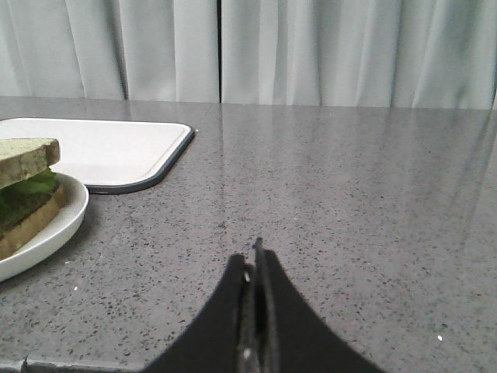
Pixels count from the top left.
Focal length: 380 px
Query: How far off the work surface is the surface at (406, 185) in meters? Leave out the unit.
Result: 0.00
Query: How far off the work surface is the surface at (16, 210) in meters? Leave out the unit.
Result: 0.03
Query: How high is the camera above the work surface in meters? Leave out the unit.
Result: 0.17
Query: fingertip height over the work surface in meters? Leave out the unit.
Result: 0.09
